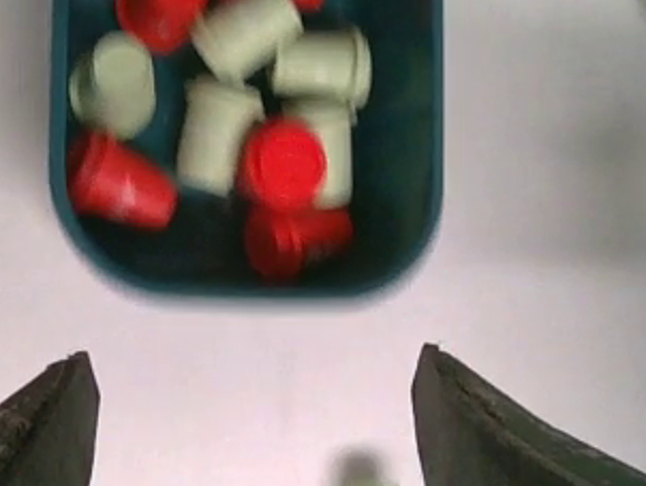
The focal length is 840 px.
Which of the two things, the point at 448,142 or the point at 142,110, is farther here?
the point at 448,142

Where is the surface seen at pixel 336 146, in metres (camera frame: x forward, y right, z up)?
(0.373, 0.005, 0.042)

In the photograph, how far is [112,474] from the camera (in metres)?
0.357

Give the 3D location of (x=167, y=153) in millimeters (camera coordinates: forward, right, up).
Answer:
(371, -70, 40)

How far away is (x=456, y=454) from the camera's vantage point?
0.122 m

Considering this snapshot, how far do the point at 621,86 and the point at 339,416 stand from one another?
0.252 meters

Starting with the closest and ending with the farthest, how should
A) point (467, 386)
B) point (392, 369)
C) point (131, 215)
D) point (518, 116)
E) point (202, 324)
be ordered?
point (467, 386) → point (131, 215) → point (202, 324) → point (392, 369) → point (518, 116)

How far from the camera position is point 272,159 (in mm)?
349

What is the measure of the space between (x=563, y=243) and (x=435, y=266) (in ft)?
0.273

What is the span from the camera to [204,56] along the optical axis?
0.353 meters

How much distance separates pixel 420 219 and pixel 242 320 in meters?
0.095

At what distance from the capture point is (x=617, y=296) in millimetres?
487

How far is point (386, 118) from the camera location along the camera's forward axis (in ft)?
1.259

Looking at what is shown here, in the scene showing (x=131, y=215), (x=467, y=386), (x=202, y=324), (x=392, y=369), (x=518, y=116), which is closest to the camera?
(x=467, y=386)

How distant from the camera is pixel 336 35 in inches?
15.37

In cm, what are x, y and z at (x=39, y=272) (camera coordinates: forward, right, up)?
(34.8, -12.2, -1.3)

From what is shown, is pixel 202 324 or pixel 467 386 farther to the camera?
pixel 202 324

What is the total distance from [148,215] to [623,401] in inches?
11.45

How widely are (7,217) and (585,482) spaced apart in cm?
30.2

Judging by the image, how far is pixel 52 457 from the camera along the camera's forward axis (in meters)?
0.112

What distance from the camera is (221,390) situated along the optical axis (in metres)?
0.381

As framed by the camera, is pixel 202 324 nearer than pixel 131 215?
No

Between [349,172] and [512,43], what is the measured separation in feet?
0.468
